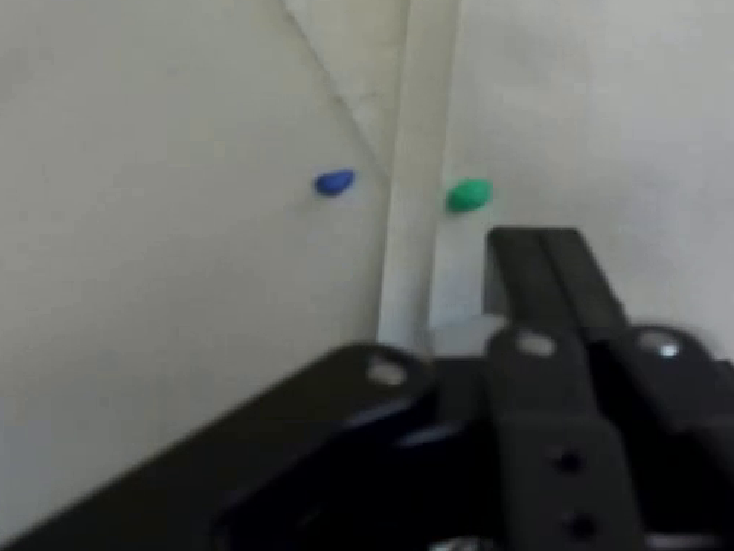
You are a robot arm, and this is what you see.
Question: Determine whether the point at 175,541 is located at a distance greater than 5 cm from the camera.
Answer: yes

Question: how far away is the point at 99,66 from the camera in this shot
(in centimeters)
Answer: ~17.3 cm

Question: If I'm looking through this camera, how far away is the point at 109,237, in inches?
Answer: ~7.5 in

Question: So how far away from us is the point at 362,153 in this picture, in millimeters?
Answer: ~185 mm

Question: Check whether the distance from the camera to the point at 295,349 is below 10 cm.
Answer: no

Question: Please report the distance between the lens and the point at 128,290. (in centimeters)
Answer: ~19.8 cm

